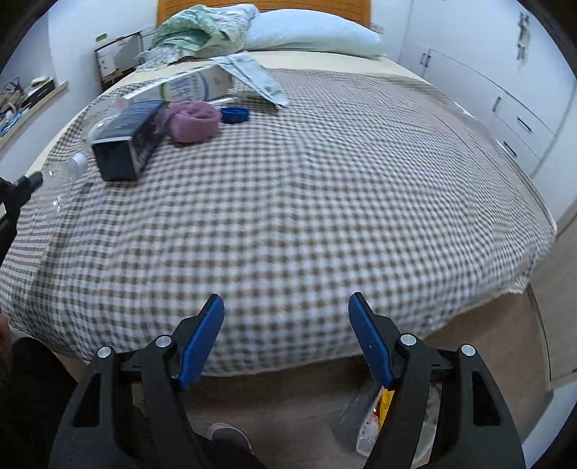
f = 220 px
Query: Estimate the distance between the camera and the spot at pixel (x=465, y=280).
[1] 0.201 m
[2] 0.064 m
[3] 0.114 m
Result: [1] 0.201 m
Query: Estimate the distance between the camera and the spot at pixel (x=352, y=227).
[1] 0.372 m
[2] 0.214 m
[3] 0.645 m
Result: [2] 0.214 m
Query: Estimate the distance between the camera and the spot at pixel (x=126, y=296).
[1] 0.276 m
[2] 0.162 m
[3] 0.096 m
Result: [2] 0.162 m
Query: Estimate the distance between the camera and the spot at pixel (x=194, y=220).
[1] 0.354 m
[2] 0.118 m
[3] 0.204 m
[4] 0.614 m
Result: [3] 0.204 m
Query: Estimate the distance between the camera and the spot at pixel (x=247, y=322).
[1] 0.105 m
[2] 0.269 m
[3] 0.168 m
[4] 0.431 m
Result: [3] 0.168 m
